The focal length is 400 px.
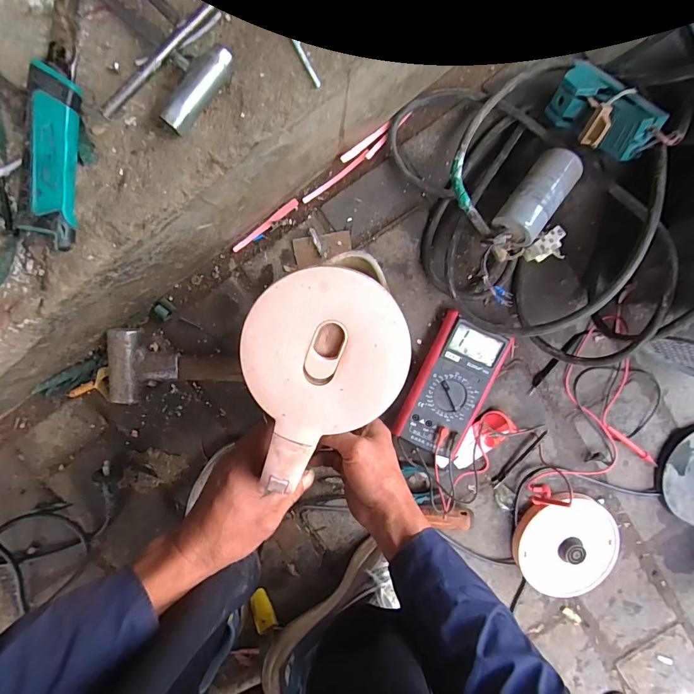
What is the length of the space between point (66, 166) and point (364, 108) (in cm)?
28.1

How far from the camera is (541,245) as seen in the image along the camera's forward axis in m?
0.476

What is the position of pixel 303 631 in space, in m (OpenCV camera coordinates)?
(-0.053, 0.347, 0.487)

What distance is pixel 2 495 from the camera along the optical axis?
0.536 m

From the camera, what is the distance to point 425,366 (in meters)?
0.514

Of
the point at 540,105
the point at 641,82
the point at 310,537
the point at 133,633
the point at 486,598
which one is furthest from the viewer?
the point at 310,537

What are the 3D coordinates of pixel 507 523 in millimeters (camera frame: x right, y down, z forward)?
(230, 253, 572)

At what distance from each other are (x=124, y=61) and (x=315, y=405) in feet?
1.003

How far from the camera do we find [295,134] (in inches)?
14.04

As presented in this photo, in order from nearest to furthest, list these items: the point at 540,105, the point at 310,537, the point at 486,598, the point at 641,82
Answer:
the point at 486,598, the point at 641,82, the point at 540,105, the point at 310,537

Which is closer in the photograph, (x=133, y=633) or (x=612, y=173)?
(x=133, y=633)

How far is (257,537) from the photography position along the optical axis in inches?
13.31

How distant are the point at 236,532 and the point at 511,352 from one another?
0.403 meters

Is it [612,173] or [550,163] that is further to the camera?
[612,173]

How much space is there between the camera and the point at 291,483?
317 mm

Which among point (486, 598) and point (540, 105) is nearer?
point (486, 598)

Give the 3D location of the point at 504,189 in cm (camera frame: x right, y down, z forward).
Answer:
(19.0, -19.0, 48.3)

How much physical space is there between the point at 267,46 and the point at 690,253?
43.6 cm

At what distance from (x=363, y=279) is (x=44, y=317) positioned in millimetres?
290

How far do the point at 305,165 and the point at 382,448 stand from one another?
318mm

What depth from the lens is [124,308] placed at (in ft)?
1.499

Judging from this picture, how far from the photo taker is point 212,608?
318 mm

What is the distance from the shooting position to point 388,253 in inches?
20.20
